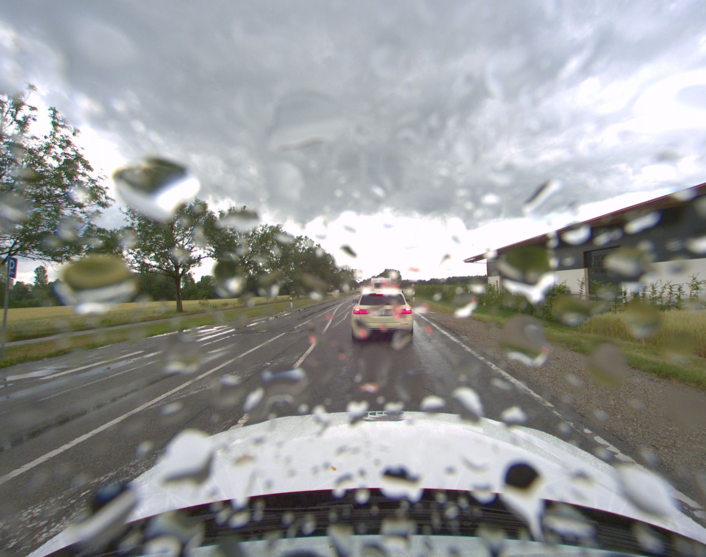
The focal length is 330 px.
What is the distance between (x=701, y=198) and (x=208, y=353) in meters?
34.0

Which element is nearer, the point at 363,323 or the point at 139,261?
the point at 363,323

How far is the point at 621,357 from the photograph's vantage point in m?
6.70

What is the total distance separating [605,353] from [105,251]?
74.2 feet

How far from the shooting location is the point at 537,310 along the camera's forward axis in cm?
1640

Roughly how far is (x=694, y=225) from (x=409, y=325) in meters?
29.2

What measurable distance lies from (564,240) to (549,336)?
39.4 m

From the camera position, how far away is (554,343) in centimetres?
877

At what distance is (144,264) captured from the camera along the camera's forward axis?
29222 millimetres

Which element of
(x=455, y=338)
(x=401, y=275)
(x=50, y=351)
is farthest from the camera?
(x=401, y=275)

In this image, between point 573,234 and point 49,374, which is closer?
point 49,374

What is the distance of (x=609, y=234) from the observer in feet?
109

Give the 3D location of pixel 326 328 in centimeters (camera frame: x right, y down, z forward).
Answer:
(-91, 185, 1238)

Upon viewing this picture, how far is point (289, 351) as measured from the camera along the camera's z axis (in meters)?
8.18

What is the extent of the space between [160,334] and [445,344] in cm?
1329

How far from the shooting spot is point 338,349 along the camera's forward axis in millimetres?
8103

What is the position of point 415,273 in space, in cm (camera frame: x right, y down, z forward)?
(1012, -79, 5232)

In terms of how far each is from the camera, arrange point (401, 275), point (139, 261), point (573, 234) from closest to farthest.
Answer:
point (139, 261) < point (573, 234) < point (401, 275)

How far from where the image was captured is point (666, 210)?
26.6 meters

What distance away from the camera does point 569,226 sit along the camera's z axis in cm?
3196

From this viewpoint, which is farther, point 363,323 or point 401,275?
point 401,275

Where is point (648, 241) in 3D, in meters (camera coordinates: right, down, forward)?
(26.44, -3.30, 28.38)

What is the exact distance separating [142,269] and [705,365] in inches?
1468
